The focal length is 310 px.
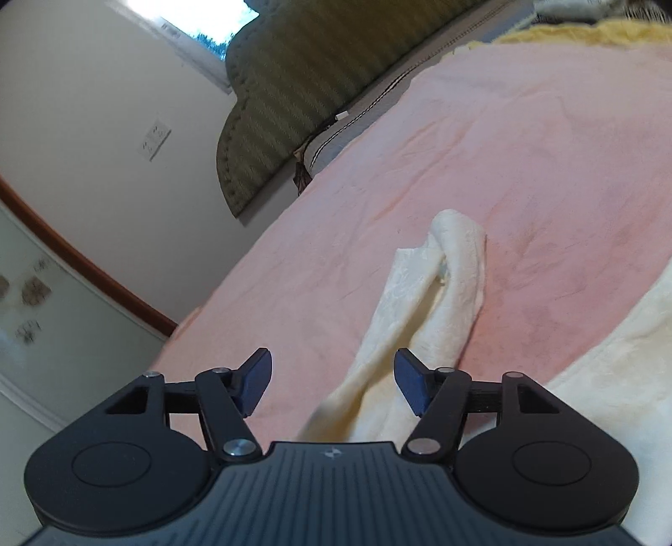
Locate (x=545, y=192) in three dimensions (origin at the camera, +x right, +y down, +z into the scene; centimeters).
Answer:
(14.5, -6.5, 17.3)

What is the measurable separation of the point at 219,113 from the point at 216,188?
34.0cm

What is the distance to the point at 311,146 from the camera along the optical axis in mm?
1076

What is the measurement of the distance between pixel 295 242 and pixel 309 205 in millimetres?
97

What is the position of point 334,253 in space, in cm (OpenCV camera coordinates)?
(-0.2, -3.9, 36.5)

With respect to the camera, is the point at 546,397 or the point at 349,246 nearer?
the point at 546,397

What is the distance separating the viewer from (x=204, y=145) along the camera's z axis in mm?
1157

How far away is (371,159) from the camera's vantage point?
44.5 centimetres

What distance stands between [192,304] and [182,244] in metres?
0.350

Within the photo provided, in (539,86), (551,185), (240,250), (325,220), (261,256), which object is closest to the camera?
(551,185)

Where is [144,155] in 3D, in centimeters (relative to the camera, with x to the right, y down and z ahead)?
(-85.1, -58.5, 111.6)

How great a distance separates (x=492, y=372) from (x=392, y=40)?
4.330 ft

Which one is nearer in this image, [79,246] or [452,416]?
[452,416]

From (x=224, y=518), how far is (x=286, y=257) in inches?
17.68

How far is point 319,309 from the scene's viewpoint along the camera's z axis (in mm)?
317

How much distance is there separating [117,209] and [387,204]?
1440 mm

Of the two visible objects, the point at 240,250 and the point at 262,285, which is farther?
the point at 240,250

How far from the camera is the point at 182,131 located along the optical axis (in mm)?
1105

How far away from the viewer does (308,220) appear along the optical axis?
50.2cm

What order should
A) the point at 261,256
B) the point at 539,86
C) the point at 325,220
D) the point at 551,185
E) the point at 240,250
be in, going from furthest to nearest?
the point at 240,250 → the point at 261,256 → the point at 325,220 → the point at 539,86 → the point at 551,185

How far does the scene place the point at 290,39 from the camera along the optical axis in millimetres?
913

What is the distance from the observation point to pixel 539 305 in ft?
0.468

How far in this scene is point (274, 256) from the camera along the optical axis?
523 millimetres
